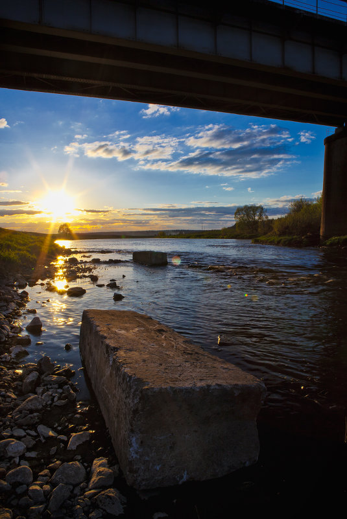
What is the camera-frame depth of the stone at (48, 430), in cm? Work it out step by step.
Edges: (37, 427), (56, 436)
Real size parallel to the image plane ~ 20.9 cm
Size in pixels = sqrt((56 - 37)**2 + (436 - 427)**2) = 21 px
Focal length ~ 280 px
Distance = focal length * real size / size in pixels = 280 * 20.9 / 21 = 278.7 cm
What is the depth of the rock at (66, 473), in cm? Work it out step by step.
Edges: (52, 476), (86, 476)
Real size parallel to the image plane ~ 25.9 cm
Size in pixels = 86 - 52 = 34 px
Distance = focal length * real size / size in pixels = 280 * 25.9 / 34 = 213.3 cm
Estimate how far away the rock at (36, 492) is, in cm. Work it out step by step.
Edges: (36, 485), (36, 502)
Real size parallel to the image plane ~ 12.4 cm
Size in pixels = 502 - 485 = 17 px
Distance = focal length * real size / size in pixels = 280 * 12.4 / 17 = 204.2 cm
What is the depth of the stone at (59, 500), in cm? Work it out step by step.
Edges: (70, 485), (48, 511)
Real size parallel to the image plane ~ 23.3 cm
Size in pixels = sqrt((70 - 48)**2 + (511 - 485)**2) = 34 px
Distance = focal length * real size / size in pixels = 280 * 23.3 / 34 = 191.9 cm
